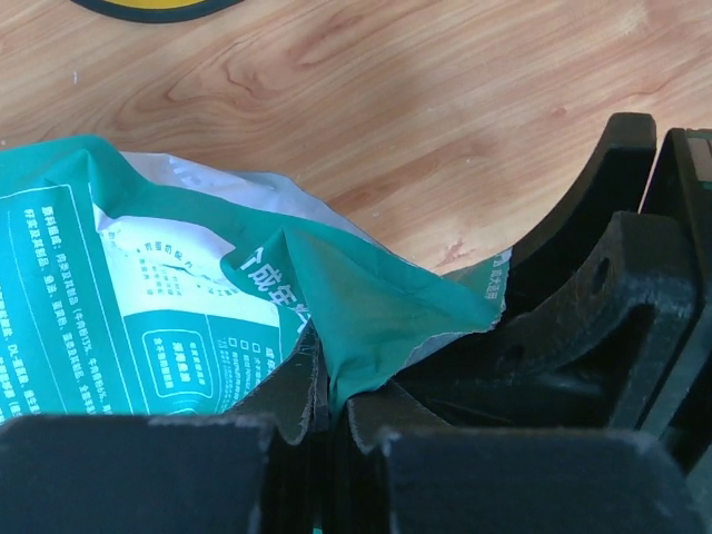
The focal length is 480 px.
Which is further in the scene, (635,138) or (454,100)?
(454,100)

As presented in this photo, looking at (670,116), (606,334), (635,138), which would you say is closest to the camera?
(606,334)

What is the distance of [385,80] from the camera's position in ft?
0.99

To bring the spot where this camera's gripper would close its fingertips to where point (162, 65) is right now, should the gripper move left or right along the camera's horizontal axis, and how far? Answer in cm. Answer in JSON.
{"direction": "left", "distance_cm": 11.1}

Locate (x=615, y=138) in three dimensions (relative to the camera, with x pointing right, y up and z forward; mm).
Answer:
(63, 31, 119)

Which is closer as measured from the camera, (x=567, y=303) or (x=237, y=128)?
(x=567, y=303)

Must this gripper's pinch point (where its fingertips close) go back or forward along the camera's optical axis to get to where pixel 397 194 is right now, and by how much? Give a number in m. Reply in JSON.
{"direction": "forward", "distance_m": 0.172}

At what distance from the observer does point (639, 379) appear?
91 mm

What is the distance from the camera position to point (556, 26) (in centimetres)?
29.8

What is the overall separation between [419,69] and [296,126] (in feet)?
0.28

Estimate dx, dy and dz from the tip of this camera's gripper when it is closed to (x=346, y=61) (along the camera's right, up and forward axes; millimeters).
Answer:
(2, 145, 147)

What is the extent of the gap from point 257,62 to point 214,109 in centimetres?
3.9

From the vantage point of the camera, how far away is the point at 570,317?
0.10 meters

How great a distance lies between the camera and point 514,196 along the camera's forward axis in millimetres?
325

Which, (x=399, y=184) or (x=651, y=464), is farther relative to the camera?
(x=399, y=184)

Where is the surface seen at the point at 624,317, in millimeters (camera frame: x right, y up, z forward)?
(47, -9, 86)

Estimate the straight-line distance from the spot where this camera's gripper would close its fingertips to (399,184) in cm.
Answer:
18.9

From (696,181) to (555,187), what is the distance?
0.781ft

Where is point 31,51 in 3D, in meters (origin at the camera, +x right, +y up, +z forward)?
(-0.198, 0.132, 0.284)

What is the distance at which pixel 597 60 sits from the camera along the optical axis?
0.30 meters

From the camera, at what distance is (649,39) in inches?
11.94

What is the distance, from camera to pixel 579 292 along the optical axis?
101mm

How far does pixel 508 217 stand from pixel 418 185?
0.215ft

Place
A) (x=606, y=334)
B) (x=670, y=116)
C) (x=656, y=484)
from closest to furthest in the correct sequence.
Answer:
1. (x=656, y=484)
2. (x=606, y=334)
3. (x=670, y=116)

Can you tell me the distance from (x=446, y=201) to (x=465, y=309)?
20.0 cm

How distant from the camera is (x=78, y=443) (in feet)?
0.10

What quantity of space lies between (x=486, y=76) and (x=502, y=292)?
0.21 metres
